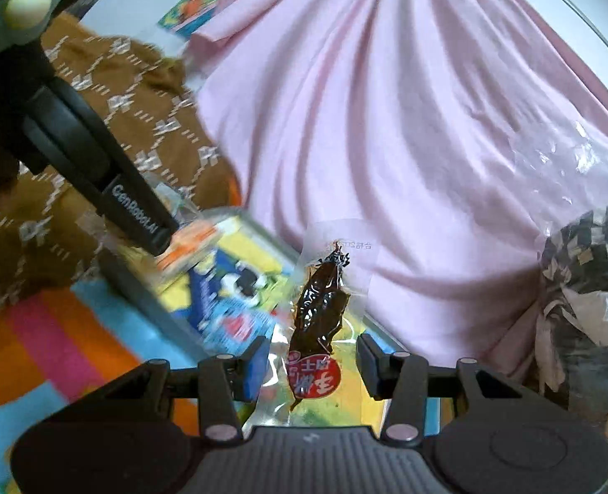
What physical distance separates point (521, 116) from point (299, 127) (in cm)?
43.2

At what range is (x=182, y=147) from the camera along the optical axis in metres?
0.351

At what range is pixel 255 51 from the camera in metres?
0.489

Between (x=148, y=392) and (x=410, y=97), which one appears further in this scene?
(x=410, y=97)

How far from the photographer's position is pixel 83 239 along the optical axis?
242 mm

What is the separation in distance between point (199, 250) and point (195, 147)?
14.4 cm

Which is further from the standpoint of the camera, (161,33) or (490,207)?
(161,33)

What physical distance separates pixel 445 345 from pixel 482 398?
0.465 m

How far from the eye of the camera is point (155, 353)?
0.234 meters

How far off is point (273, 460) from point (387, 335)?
16.79 inches

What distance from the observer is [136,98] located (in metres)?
0.328

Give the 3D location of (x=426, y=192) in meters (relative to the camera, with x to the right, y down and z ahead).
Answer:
(0.210, -0.096, 0.499)

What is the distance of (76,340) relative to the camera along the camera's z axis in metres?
0.192

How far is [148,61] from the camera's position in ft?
1.204

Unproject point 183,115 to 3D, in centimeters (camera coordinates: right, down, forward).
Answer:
(-16.4, -18.2, 37.3)

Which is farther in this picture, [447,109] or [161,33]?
[161,33]

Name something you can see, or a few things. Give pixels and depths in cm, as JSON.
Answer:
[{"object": "striped colourful mat", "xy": [61, 346], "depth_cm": 17.7}, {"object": "red label", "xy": [322, 377], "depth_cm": 12.6}]

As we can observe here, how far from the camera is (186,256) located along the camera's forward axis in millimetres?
294
